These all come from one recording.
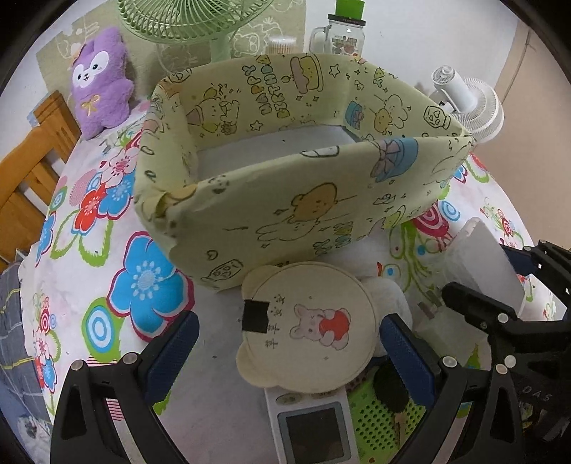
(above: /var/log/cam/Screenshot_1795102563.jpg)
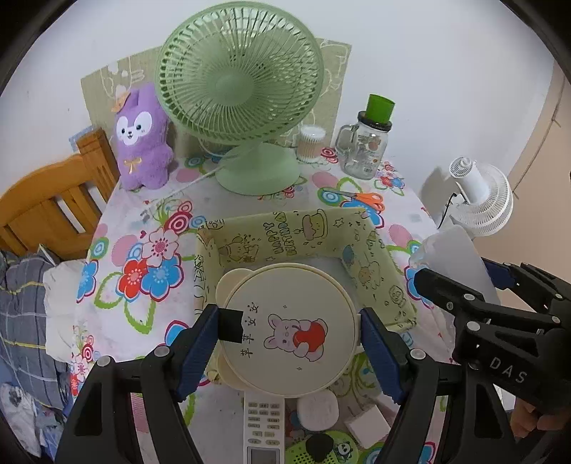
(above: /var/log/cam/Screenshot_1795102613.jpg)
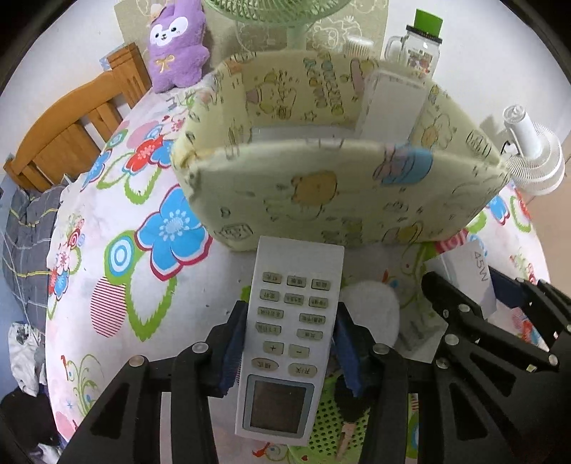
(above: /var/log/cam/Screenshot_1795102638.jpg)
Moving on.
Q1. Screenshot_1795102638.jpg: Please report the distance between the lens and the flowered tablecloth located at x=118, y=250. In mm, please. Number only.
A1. 170

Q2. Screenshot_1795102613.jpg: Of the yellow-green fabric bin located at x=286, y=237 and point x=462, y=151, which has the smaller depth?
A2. yellow-green fabric bin located at x=286, y=237

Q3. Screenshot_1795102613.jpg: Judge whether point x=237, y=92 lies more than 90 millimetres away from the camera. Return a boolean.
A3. True

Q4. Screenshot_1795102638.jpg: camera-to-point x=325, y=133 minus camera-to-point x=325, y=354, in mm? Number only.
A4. 114

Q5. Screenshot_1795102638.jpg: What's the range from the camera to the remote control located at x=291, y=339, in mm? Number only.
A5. 98

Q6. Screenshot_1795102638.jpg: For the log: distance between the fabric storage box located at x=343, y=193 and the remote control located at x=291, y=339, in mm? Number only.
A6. 72

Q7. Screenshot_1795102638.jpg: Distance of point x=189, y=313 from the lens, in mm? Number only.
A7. 148

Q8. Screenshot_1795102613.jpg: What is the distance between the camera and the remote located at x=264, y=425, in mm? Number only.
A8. 174

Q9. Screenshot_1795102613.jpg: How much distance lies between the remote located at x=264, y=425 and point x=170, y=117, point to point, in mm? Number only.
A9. 404

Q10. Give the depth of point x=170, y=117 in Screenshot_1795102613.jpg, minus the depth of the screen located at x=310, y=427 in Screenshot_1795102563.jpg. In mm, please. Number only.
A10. 149

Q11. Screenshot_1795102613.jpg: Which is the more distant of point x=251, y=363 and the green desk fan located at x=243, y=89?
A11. green desk fan located at x=243, y=89

